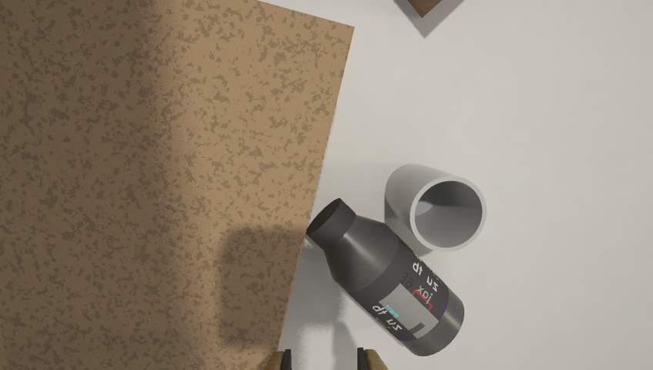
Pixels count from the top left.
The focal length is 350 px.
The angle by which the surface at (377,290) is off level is 13 deg.
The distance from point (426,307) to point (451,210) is 5.8 cm.
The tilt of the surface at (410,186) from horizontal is 90 deg.
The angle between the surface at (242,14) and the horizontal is 0 deg.
